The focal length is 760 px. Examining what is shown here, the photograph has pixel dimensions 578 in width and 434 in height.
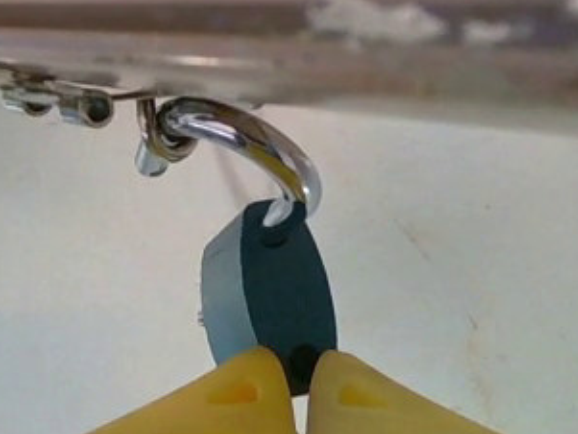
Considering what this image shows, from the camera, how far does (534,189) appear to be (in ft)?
0.37

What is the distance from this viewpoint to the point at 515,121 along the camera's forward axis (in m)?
0.11

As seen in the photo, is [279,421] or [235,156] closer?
[279,421]

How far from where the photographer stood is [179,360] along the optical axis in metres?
0.17

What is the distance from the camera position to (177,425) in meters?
0.08

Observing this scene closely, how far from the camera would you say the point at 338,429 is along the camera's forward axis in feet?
0.25

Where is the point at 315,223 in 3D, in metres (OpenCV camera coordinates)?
(0.005, 0.001, 0.140)

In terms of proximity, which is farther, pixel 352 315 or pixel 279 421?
pixel 352 315

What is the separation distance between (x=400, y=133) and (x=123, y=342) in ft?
0.29

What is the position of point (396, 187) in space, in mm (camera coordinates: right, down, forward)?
(18, -5, 129)

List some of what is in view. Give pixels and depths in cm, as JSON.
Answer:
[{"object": "padlock", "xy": [267, 289], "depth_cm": 10.2}]

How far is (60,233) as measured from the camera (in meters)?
0.20

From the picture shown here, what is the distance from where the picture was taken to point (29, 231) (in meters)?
0.21

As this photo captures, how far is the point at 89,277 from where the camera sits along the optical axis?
0.19 meters

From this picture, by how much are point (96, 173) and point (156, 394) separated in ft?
0.18

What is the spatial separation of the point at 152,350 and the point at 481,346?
0.267ft
